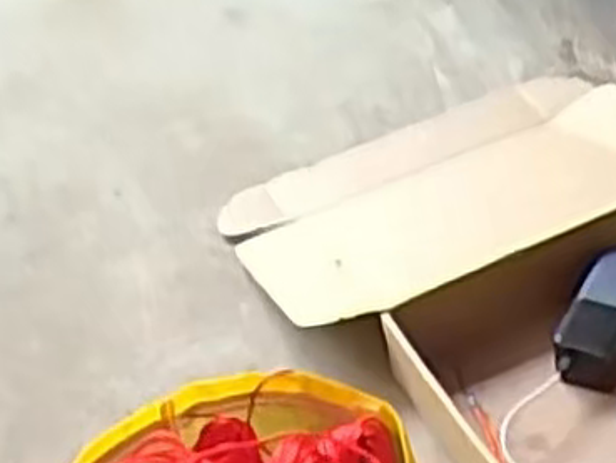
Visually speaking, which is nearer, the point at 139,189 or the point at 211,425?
the point at 211,425

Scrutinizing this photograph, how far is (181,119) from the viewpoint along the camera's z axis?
53.66 inches

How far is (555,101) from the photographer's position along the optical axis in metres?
1.212

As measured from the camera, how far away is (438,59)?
4.333 ft

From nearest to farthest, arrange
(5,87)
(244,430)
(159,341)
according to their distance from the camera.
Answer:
(244,430) → (159,341) → (5,87)

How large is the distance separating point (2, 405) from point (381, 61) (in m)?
0.573

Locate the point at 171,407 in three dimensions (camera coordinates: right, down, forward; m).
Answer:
(-0.082, 0.105, 0.706)

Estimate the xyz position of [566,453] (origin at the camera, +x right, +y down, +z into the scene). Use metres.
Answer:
(0.207, 0.178, 0.934)

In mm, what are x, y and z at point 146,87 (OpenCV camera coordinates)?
(-187, -165, 1376)

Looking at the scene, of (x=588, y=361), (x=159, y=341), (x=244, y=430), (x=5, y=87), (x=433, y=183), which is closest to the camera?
(x=244, y=430)

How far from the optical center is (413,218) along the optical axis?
1.231 meters

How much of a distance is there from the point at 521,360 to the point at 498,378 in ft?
0.148

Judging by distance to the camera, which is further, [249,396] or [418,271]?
[418,271]

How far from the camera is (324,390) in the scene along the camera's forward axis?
0.714 metres

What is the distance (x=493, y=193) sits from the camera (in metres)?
1.236

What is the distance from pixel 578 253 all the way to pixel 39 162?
63.5 cm

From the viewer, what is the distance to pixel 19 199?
4.235 ft

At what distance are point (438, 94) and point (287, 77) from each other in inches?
6.86

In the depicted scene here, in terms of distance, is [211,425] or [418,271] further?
[418,271]

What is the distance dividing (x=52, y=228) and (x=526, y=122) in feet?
1.668

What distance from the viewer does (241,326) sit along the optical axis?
3.380 feet

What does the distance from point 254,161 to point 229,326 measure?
278 millimetres

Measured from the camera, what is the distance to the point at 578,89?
3.973 feet
